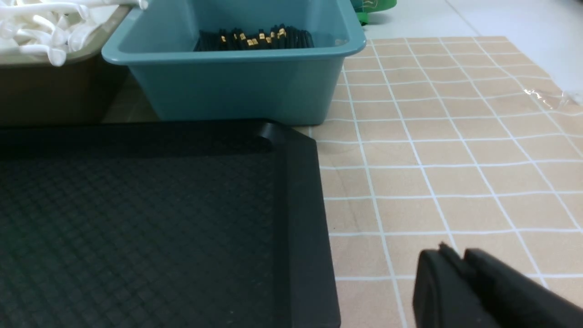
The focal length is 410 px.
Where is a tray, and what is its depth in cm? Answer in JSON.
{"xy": [136, 218], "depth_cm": 31.6}
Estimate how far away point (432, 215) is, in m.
0.32
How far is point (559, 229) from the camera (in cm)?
30.4
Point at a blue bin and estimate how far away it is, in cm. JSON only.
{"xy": [237, 86], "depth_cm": 36.9}
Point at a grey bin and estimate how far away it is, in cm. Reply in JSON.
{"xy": [50, 91], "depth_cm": 36.7}
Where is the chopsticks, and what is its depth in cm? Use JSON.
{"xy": [255, 38], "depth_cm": 57.1}
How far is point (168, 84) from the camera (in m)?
0.36
